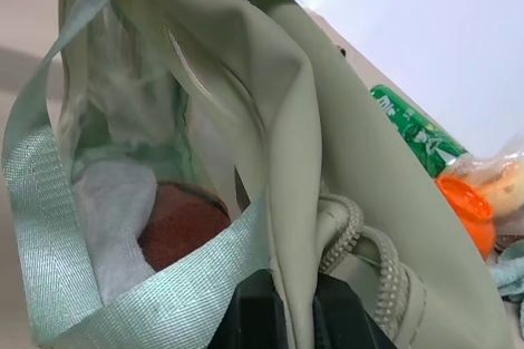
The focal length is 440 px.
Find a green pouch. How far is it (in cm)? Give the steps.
Location: (201, 78)
Endpoints: (21, 252), (445, 203)
Size in the image = √((445 − 21)² + (252 − 203)²) = 427 px
Actual size ≈ 11.9 cm
Distance = focal length × actual size ÷ size in the image = 440 × 11.9 ÷ 427 = 12.3 cm
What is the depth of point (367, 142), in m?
0.112
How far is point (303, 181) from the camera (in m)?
0.096
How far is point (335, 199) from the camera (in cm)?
10.7
